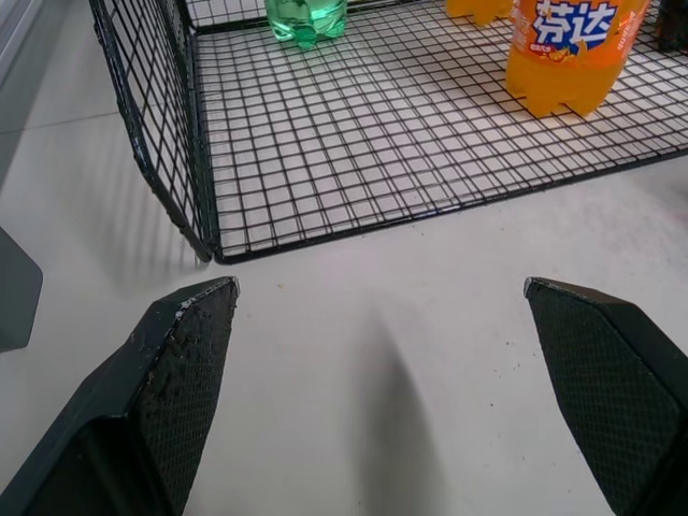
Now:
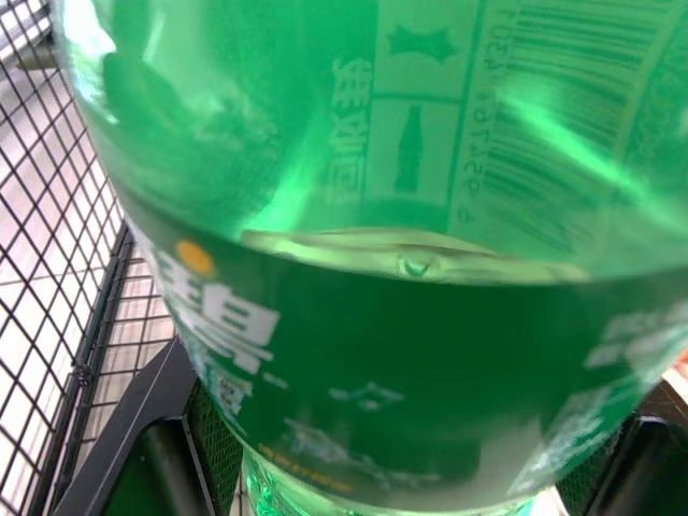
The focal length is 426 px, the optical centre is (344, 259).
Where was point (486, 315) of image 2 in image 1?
on the gripper
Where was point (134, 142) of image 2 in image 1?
out of view
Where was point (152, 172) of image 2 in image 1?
out of view
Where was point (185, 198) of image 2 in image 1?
out of view
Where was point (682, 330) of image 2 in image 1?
out of view
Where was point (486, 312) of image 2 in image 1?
on the gripper
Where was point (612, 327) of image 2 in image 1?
out of view
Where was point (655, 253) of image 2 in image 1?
out of view
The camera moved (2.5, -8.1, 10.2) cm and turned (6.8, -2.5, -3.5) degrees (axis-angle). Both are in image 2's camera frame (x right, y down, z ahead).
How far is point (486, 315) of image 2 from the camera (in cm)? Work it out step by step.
In image 1: it moves with the camera, so can't triangulate
Depth by eye ~ 4.0 cm
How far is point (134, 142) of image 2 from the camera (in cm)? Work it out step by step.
In image 1: out of view, so can't triangulate
Depth by eye ~ 7.2 cm
